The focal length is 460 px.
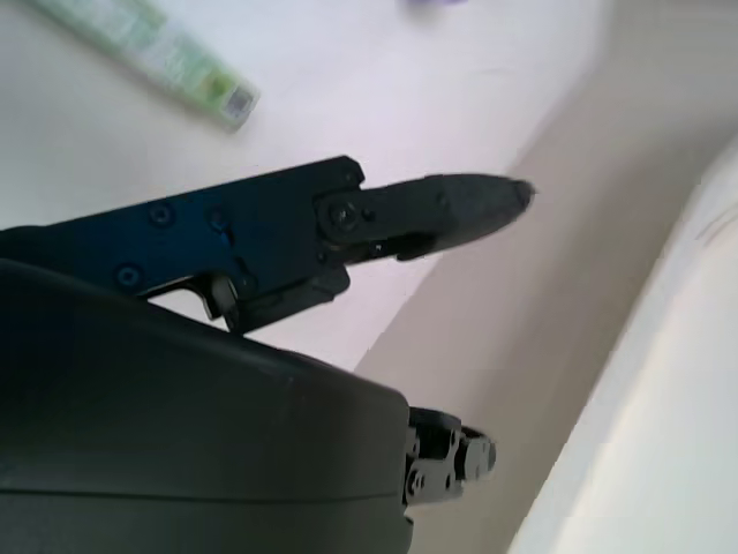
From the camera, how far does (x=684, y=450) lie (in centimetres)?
63.1

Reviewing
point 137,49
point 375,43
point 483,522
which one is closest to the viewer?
point 137,49

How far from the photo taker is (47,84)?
217 millimetres

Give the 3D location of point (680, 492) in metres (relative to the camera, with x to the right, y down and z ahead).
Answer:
(0.415, 0.294, 0.616)

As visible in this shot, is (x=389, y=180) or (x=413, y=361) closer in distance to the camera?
(x=389, y=180)

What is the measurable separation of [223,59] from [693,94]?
2.596ft

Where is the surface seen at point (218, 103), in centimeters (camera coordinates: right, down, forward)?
(-10.3, -11.2, 28.9)

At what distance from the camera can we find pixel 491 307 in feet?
2.255

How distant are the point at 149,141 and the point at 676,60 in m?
0.868

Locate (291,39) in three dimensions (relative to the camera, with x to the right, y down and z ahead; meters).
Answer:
(-0.060, -0.164, 0.310)

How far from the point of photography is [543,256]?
70.8cm

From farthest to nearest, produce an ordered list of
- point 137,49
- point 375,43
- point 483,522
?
point 483,522, point 375,43, point 137,49

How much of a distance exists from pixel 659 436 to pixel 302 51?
2.214ft

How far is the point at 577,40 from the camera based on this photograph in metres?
0.690

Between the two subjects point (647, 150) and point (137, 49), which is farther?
point (647, 150)

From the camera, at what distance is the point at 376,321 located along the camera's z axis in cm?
58.5

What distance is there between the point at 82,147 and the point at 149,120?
39 millimetres

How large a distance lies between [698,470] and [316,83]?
70.0cm

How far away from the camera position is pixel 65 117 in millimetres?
228

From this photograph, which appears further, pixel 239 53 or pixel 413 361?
pixel 413 361

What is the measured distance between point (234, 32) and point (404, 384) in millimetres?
492

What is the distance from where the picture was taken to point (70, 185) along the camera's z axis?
9.56 inches

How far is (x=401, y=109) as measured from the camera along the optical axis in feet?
1.434
